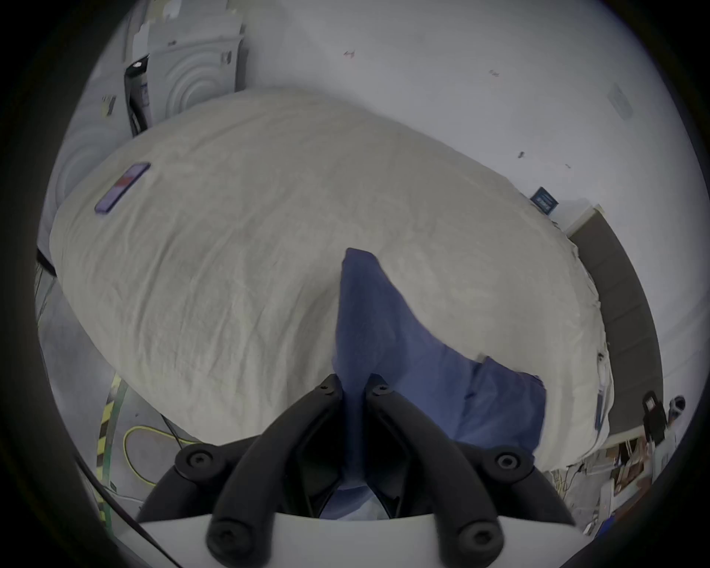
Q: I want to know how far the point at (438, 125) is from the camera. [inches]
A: 30.4 in.
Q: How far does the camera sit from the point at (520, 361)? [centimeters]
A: 29.4 cm.
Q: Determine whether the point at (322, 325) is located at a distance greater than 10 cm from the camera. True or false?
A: True.
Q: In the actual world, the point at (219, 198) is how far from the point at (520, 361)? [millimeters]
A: 596 mm.
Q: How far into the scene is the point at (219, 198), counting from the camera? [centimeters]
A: 27.6 cm.
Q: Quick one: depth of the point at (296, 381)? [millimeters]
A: 197 mm.
